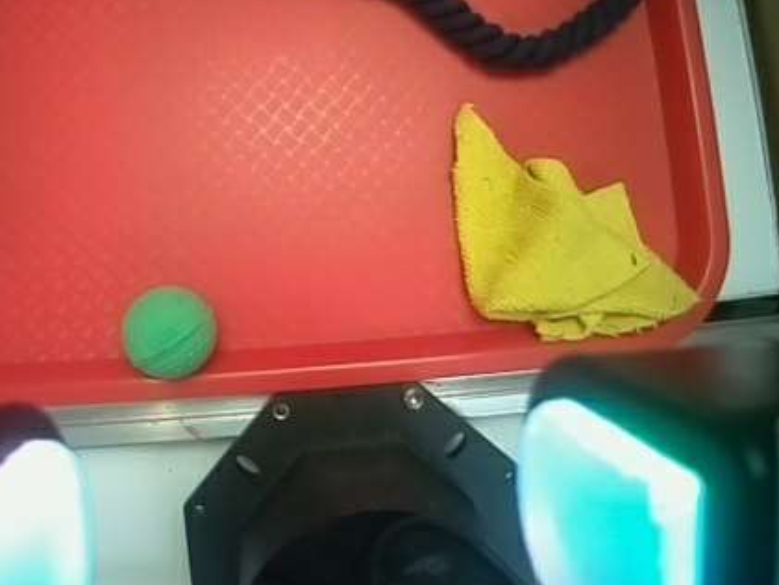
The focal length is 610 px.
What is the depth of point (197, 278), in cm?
29.0
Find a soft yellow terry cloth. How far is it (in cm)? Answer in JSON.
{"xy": [557, 243], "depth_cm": 26.9}
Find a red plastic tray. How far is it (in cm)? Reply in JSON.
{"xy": [45, 110], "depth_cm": 29.2}
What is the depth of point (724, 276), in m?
0.281
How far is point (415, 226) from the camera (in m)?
0.296
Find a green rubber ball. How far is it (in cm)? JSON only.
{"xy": [171, 334], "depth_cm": 25.2}
